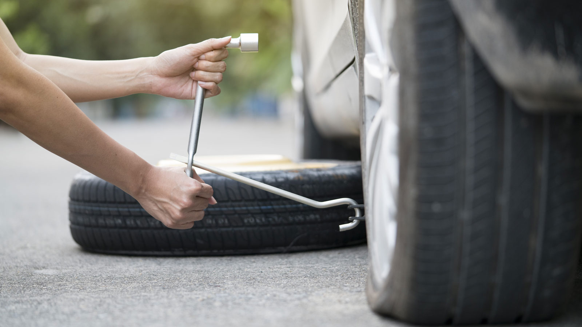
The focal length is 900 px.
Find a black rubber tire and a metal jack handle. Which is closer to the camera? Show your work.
Black rubber tire: at (224, 218), depth ≈ 171.7 cm
Metal jack handle: at (276, 189), depth ≈ 145.1 cm
Comparison: 145.1 < 171.7
Answer: metal jack handle
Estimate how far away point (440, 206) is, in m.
1.14
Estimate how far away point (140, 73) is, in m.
1.65
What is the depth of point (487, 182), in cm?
113.9
